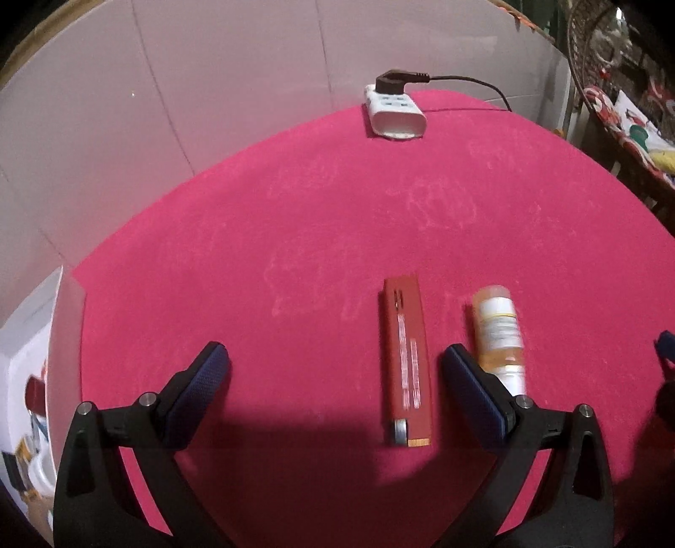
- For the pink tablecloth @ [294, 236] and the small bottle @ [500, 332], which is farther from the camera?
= pink tablecloth
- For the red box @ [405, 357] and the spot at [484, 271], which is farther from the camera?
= spot at [484, 271]
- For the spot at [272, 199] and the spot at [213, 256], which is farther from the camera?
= spot at [272, 199]
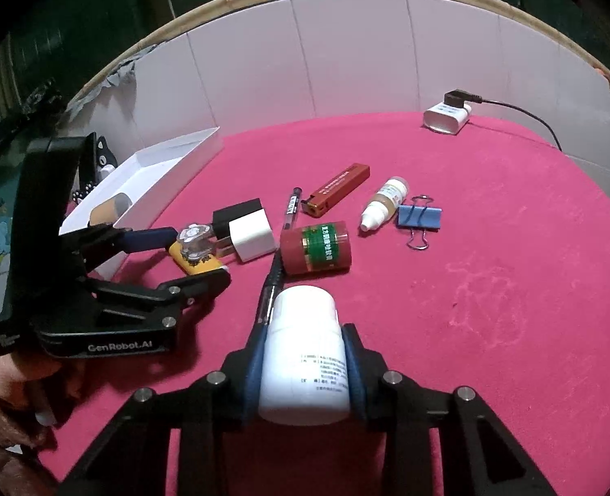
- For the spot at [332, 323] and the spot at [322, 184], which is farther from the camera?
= spot at [322, 184]
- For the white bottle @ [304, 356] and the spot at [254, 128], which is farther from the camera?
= spot at [254, 128]
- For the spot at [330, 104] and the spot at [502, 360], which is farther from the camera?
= spot at [330, 104]
